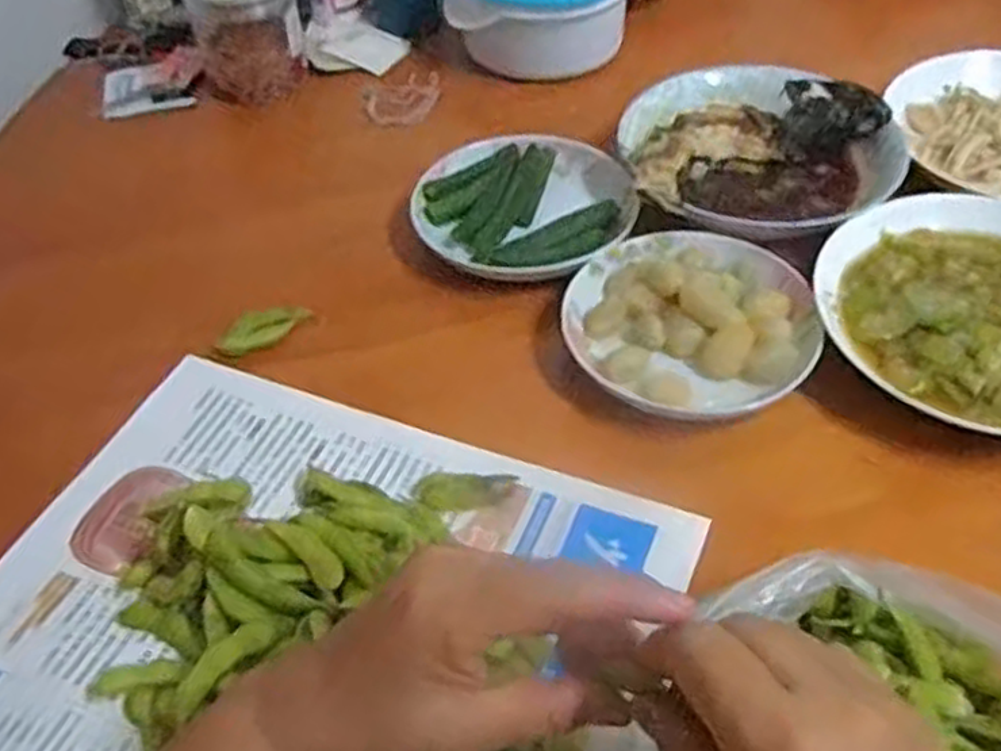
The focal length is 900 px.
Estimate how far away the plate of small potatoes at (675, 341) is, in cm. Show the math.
Edge pixels: (560, 326), (823, 326)
True size ≈ 16.2 cm
Size in the image = 823 - 560 = 263 px
Distance = focal length · true size / size in the image = 900 · 16.2 / 263 = 55.4 cm
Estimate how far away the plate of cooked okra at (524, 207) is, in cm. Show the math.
Edge pixels: (410, 212), (639, 210)
True size ≈ 16.1 cm
Size in the image = √((639 - 410)² + (212 - 210)²) = 229 px
Distance = focal length · true size / size in the image = 900 · 16.1 / 229 = 63.3 cm
